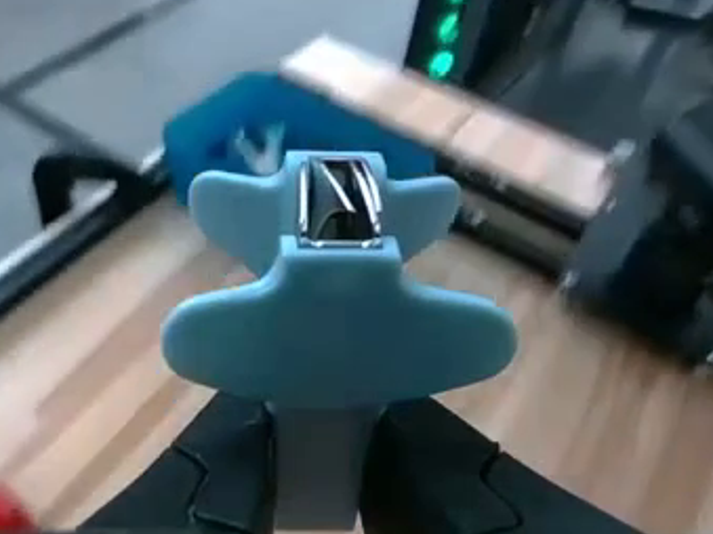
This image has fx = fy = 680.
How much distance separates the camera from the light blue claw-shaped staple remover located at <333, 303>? about 6.8cm
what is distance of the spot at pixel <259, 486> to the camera about 6.6cm
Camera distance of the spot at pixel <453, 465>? about 7.3cm
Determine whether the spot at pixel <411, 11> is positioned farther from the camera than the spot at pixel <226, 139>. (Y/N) Y
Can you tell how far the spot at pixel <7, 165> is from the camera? about 176.3cm
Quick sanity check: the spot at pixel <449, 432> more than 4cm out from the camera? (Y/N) Y
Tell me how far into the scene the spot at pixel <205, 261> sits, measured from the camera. about 52.1cm
